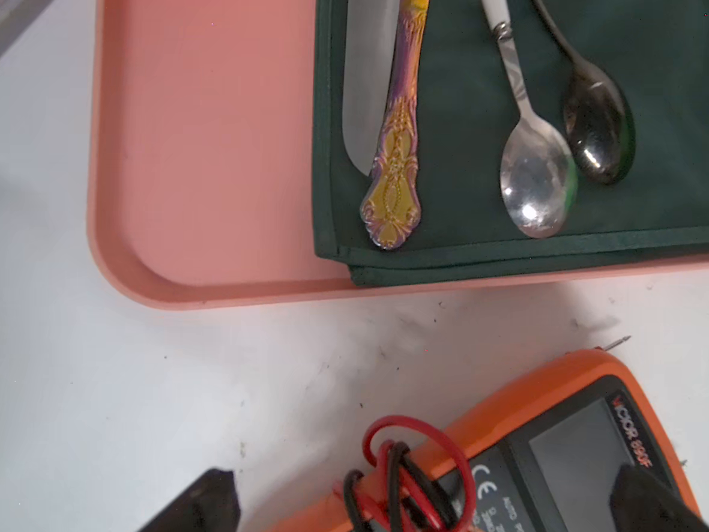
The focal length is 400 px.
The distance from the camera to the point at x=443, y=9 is 191 millimetres.
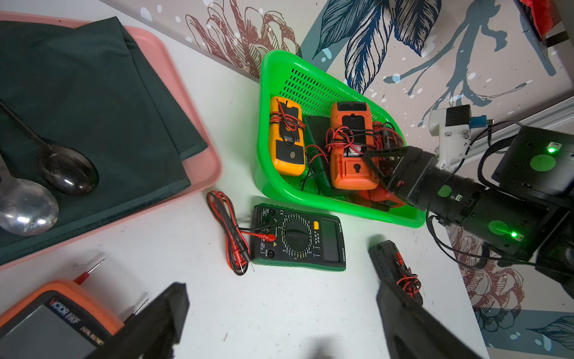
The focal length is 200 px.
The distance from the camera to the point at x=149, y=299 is 213 millimetres.
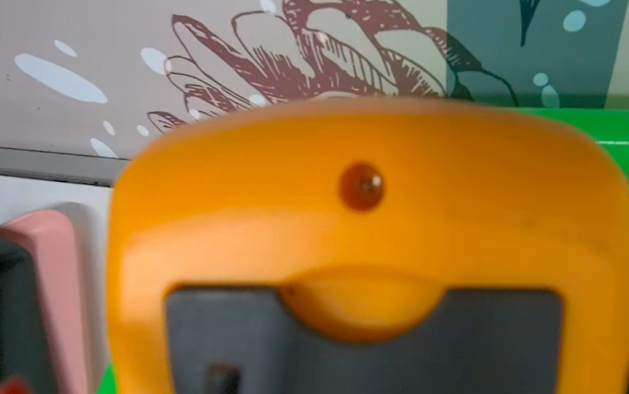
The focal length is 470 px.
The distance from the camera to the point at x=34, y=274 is 318 millimetres.
